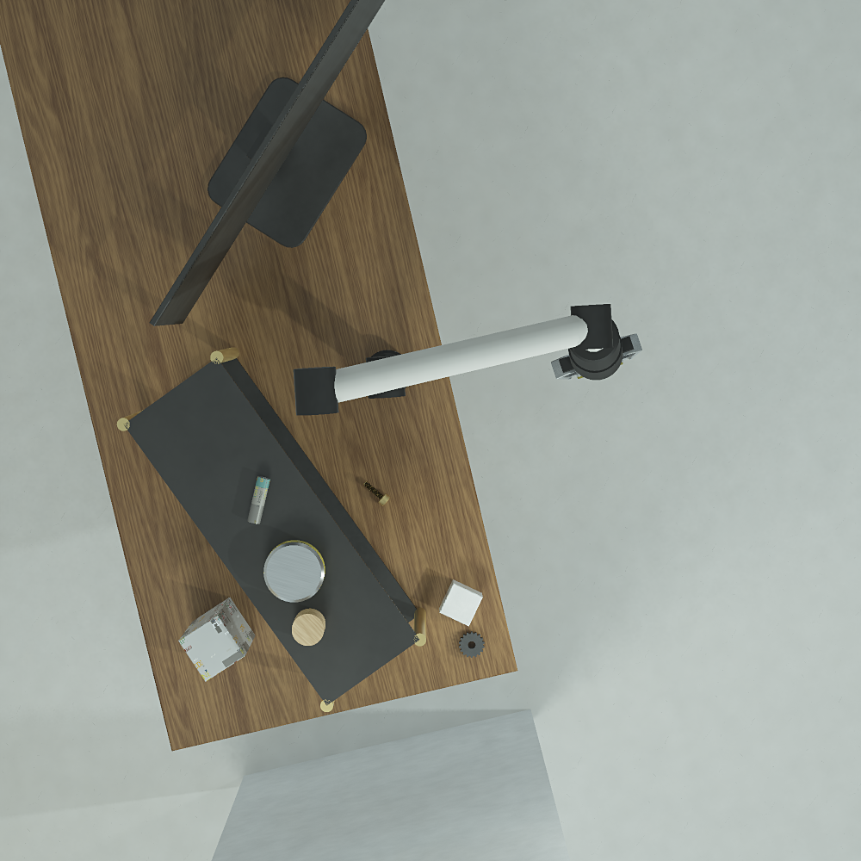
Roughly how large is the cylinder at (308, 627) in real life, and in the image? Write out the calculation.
Actual size ≈ 5.1 cm
Edges: (308, 609), (308, 645)
Size in pixels = 645 - 609 = 36 px
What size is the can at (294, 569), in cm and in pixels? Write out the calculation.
Actual size ≈ 8.6 cm
Edges: (272, 593), (315, 549)
Size in pixels = sqrt((315 - 272)^2 + (593 - 549)^2) = 62 px
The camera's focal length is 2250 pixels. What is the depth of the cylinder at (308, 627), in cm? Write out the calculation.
Depth = focal length * actual size / size in pixels = 2250 * 5.1 / 36 = 318.8 cm
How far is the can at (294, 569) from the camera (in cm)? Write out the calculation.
Depth = focal length * actual size / size in pixels = 2250 * 8.6 / 62 = 312.1 cm
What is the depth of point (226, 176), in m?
3.412
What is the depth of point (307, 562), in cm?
314.7
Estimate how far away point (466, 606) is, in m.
3.410
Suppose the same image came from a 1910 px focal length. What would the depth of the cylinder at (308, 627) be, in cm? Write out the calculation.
Depth = focal length * actual size / size in pixels = 1910 * 5.1 / 36 = 270.6 cm
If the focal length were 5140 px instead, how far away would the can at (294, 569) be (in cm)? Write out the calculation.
Depth = focal length * actual size / size in pixels = 5140 * 8.6 / 62 = 713.0 cm
